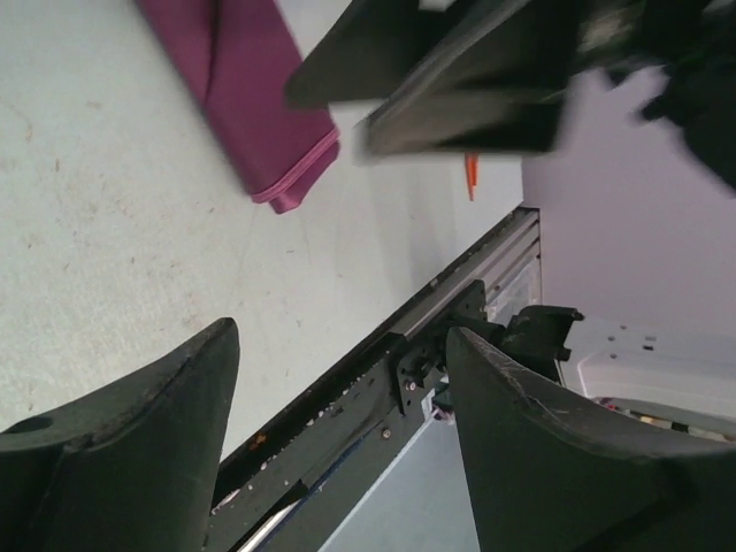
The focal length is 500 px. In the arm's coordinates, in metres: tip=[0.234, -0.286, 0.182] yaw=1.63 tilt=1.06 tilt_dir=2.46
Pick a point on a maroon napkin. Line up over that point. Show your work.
Maroon napkin: at (224, 37)
Going straight down, the gripper lands at: (85, 274)
Offset right in the image ≈ 0.082 m
Offset up in the image ≈ 0.132 m
Image right, in the arm's axes = (cos(yaw), sin(yaw)) = (cos(1.63), sin(1.63)) = (-0.059, 0.998)
Image up, in the arm's axes = (-sin(yaw), cos(yaw)) = (-0.998, -0.059)
Move = offset right × image right + offset up × image up = 0.082 × (-0.059, 0.998) + 0.132 × (-0.998, -0.059) = (-0.137, 0.074) m
New position = tip + move = (0.234, -0.286) + (-0.137, 0.074) = (0.097, -0.212) m
Distance to move = √((-0.137)² + 0.074²) = 0.156 m
Lined up already (within 0.02 m)? 0.156 ≥ 0.02, so no
